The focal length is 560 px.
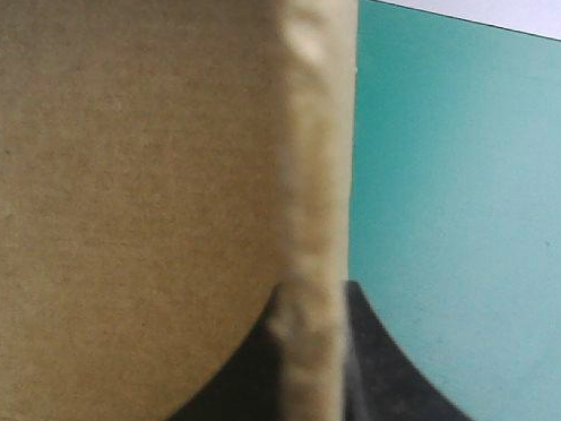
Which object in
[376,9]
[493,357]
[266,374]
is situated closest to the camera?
[266,374]

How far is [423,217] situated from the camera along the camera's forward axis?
0.497 meters

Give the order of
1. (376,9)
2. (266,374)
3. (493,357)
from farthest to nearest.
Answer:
(376,9) → (493,357) → (266,374)

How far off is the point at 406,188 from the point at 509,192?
0.295 feet

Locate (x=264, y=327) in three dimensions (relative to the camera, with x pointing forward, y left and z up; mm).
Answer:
(98, 3, -20)

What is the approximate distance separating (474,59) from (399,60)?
77 millimetres

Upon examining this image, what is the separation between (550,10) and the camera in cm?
56.6

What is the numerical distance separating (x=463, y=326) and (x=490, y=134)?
0.612ft

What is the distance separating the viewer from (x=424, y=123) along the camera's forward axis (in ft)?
1.775

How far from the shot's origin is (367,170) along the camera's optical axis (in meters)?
0.534

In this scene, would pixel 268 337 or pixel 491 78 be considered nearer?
pixel 268 337

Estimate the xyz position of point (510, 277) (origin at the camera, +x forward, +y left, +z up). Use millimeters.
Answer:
(454, -188, -55)

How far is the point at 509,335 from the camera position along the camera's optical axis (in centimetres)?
43.4

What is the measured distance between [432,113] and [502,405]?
0.272 m

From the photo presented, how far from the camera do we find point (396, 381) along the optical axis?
0.082 meters

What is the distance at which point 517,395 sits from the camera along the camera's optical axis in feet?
1.361

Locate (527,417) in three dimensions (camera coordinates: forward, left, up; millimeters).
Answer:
(407, -178, -148)

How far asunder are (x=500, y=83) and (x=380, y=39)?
0.466 feet

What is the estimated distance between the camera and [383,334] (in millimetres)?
95

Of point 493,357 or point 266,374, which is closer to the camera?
point 266,374

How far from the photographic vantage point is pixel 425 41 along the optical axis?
589mm

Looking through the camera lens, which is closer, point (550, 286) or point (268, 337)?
point (268, 337)

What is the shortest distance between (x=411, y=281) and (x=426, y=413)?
41.2 cm
